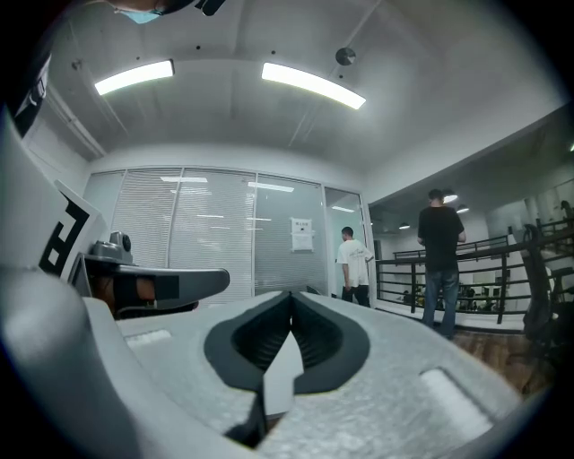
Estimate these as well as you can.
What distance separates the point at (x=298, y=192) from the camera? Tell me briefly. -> 2.23 metres, roughly.
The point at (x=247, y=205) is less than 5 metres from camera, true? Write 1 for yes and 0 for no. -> 1
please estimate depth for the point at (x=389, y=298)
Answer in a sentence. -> That's 2.28 metres.
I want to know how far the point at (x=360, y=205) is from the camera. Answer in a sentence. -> It's roughly 2.76 metres from the lens.
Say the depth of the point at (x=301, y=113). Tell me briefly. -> Roughly 2.18 metres.
